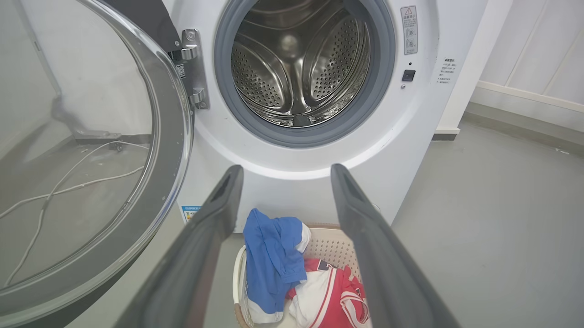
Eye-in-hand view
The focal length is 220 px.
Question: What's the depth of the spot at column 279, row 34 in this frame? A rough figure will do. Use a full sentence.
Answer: The camera sees the spot at column 279, row 34 at a depth of 72 centimeters.

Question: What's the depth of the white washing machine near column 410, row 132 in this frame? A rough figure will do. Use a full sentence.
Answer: The camera sees the white washing machine near column 410, row 132 at a depth of 50 centimeters.

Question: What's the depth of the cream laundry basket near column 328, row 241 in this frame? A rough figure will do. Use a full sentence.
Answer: The camera sees the cream laundry basket near column 328, row 241 at a depth of 56 centimeters.

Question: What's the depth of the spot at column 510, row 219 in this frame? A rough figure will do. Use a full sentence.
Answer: The camera sees the spot at column 510, row 219 at a depth of 77 centimeters.

